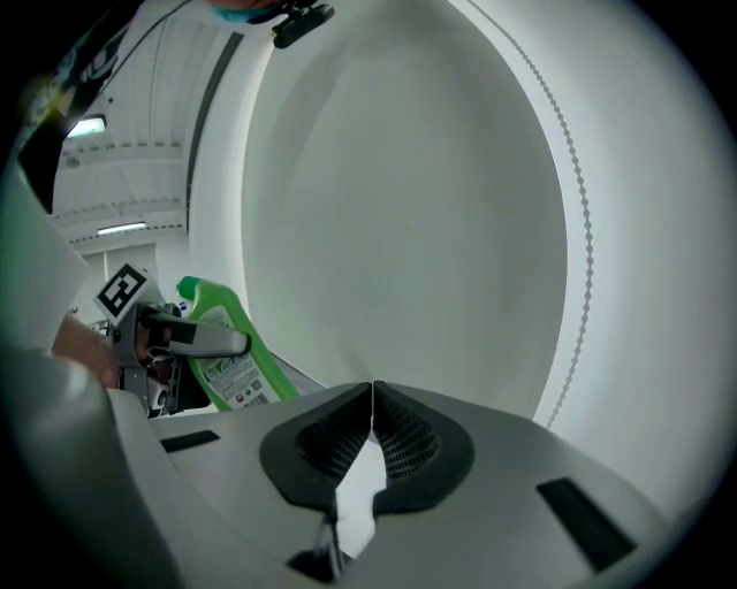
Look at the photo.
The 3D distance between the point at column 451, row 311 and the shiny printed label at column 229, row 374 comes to twenty-five centimetres.
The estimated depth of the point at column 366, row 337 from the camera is twenty-six centimetres.
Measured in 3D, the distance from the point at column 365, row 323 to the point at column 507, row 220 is twenty-two centimetres.
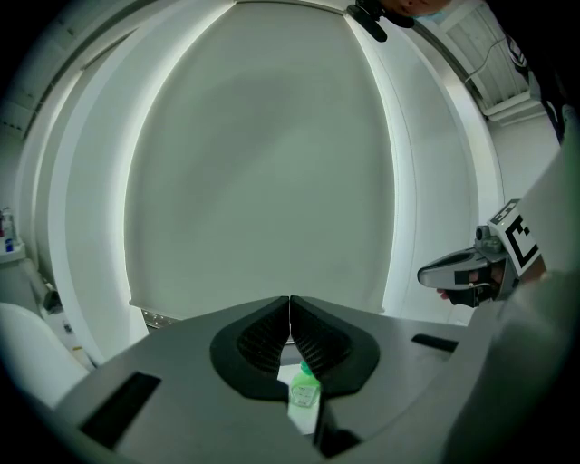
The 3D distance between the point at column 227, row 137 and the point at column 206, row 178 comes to eleven centimetres.
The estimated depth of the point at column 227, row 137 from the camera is twenty-seven centimetres.
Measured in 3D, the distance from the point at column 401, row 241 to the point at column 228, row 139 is fifty-three centimetres.
